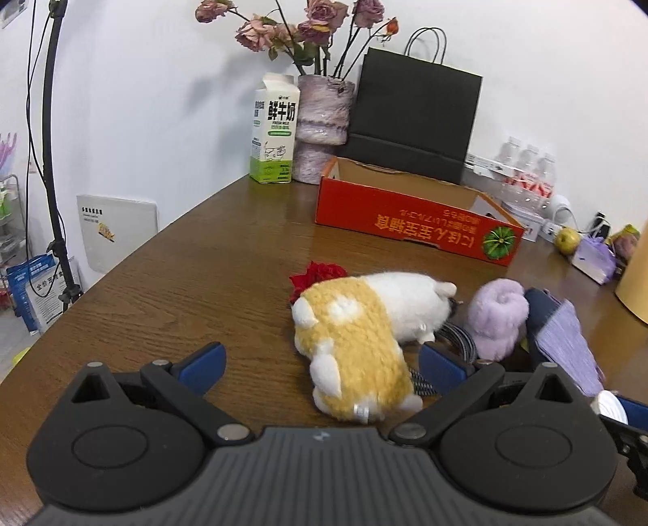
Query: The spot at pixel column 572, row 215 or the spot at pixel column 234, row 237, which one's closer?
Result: The spot at pixel column 234, row 237.
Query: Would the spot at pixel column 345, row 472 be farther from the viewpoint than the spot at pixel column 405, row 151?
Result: No.
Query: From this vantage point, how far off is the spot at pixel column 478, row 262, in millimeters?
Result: 417 mm.
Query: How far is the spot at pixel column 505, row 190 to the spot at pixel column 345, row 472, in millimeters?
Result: 763 mm.
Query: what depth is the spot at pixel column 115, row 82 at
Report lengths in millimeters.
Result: 642 mm.
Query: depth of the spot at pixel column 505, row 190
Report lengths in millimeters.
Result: 623 mm.
